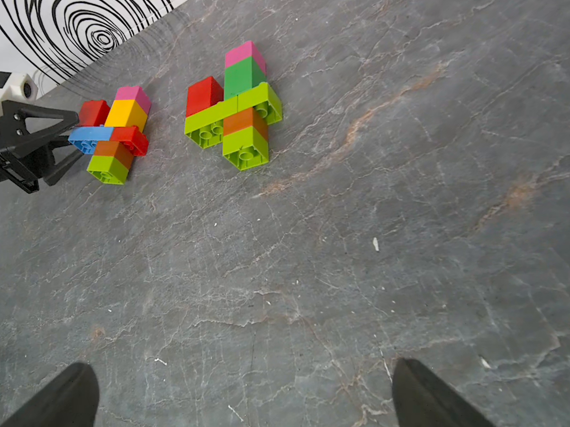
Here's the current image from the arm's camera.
How far laterally do the gripper fingers have to travel to be aligned with the small pink brick at (128, 93)? I need it in inches.
Answer:
Left 6.0 inches.
How far away does the small pink brick at (128, 93) sit from the point where this was shot? I need it in inches.
Answer:
16.1 inches.
Gripper vs the small pink brick at (128, 93) in the camera picture: move up or move down to point straight at it?
Answer:
Up.
